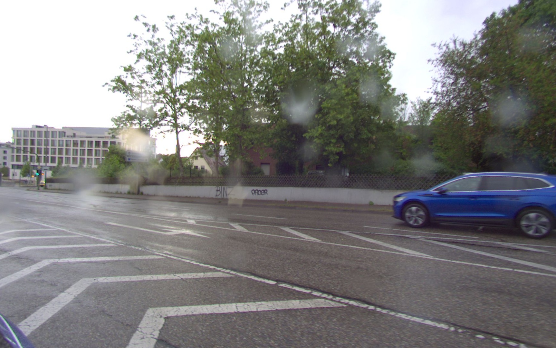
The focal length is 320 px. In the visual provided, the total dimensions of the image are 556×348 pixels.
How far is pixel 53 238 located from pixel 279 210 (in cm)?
1005

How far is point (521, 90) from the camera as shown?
524 inches

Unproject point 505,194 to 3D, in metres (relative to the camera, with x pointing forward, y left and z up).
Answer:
(8.42, -5.81, -0.51)

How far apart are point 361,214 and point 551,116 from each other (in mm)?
7298

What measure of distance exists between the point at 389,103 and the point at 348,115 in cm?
380

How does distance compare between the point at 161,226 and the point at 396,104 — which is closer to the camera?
the point at 161,226

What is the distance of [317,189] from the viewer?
18.2 metres

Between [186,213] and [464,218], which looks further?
[186,213]

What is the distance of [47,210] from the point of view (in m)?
15.7

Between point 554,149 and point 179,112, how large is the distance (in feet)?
71.1

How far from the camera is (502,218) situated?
8375mm

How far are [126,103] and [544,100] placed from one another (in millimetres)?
28297

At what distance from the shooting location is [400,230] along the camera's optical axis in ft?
30.6

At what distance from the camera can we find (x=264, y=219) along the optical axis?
1207 cm

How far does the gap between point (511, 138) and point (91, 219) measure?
1674 cm

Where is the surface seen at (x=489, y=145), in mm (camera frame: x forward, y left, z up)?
(16192, -10385, 1343)

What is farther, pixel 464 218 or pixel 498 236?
pixel 464 218

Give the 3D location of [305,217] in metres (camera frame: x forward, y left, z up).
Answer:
(12.54, -1.07, -1.64)

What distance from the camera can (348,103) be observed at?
621 inches

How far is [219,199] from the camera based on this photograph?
75.4ft

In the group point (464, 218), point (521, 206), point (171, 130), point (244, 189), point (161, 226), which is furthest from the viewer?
point (171, 130)

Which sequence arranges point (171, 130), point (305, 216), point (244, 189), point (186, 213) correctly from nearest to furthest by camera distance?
point (305, 216)
point (186, 213)
point (244, 189)
point (171, 130)

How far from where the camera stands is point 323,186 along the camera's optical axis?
19852mm
